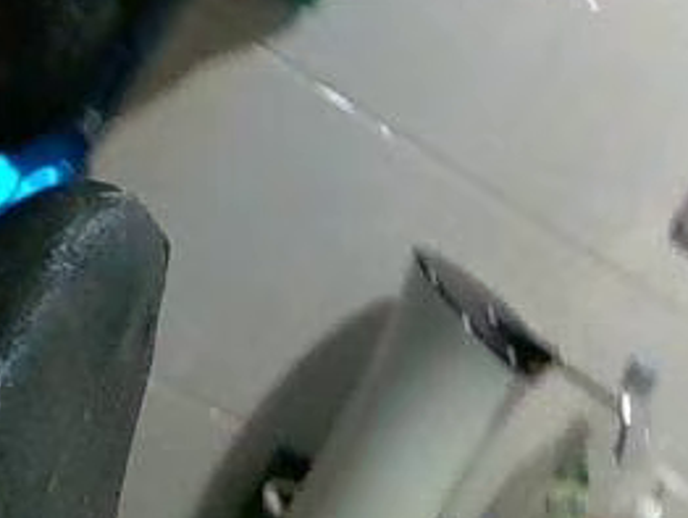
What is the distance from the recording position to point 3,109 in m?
0.49

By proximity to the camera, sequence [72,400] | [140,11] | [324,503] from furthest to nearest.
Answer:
[324,503] > [140,11] > [72,400]

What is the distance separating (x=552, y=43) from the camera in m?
0.94

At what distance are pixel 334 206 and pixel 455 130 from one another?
12.7 cm

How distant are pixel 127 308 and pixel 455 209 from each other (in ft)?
2.82

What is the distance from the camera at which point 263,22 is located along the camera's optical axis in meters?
0.88

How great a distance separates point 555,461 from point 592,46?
0.38m

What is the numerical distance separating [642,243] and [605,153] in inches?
3.73

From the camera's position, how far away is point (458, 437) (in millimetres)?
846

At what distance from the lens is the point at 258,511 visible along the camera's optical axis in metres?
0.90

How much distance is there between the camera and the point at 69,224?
0.280 ft

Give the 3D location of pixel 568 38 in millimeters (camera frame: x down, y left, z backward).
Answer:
(-200, -203, -938)

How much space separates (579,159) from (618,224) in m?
0.08

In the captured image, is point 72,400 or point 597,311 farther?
point 597,311

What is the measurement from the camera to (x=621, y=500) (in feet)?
3.26

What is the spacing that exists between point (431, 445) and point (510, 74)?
333mm

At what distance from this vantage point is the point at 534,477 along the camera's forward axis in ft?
3.23

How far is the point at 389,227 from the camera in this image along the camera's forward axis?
936 mm

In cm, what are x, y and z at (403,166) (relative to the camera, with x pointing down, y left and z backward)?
(-8.1, -5.2, -92.8)

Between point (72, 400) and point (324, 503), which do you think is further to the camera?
point (324, 503)

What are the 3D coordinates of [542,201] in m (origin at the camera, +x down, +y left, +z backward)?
(-0.053, -0.181, -0.961)

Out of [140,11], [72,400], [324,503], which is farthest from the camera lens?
[324,503]
